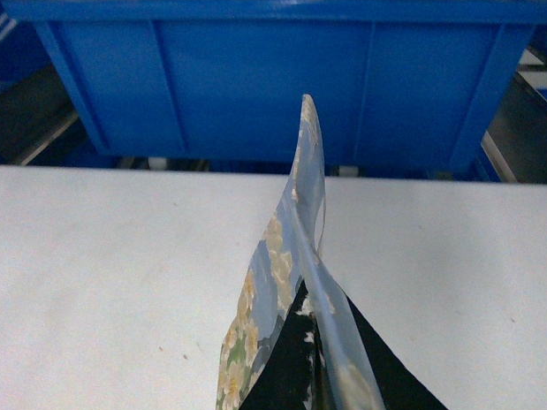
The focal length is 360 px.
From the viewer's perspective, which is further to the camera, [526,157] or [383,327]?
[526,157]

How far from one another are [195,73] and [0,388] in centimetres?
27.9

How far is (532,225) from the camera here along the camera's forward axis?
27.8 cm

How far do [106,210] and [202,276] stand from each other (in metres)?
0.118

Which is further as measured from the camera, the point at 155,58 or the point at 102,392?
the point at 155,58

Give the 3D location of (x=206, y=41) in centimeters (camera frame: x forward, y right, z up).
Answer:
(31.3, -5.8, 14.3)

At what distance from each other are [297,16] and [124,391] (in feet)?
0.963

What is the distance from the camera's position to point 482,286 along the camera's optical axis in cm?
24.9

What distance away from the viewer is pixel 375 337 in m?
0.072

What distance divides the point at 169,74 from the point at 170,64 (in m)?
0.011

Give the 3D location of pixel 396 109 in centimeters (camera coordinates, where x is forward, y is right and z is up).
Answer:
(32.9, 11.4, 9.0)

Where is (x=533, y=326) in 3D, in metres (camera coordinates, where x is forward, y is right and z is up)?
(0.228, 0.172, -0.081)

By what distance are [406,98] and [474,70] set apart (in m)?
0.058

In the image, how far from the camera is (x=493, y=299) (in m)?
0.242

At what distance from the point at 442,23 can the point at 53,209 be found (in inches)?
14.27

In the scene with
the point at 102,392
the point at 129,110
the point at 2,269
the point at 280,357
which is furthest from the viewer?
the point at 129,110

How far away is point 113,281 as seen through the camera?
27.1cm

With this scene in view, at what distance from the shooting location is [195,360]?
0.743 feet

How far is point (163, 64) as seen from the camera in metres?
0.332

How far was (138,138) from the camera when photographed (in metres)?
0.404

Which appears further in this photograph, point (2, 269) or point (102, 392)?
point (2, 269)

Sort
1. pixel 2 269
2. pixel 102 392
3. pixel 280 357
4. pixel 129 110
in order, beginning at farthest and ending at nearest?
pixel 129 110, pixel 2 269, pixel 102 392, pixel 280 357

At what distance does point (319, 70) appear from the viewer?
0.313 metres
